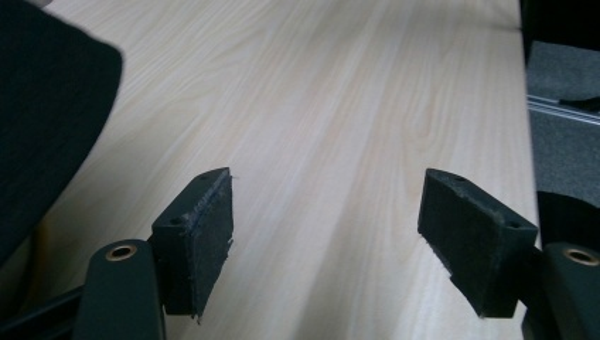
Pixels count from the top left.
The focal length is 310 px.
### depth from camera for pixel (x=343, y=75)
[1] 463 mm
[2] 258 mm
2

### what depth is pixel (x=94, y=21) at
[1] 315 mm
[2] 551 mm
1

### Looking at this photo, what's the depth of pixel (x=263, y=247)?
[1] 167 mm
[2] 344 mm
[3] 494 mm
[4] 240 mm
1

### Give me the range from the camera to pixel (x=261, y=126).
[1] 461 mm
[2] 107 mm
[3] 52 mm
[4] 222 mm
4

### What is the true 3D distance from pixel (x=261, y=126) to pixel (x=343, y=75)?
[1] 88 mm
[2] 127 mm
1

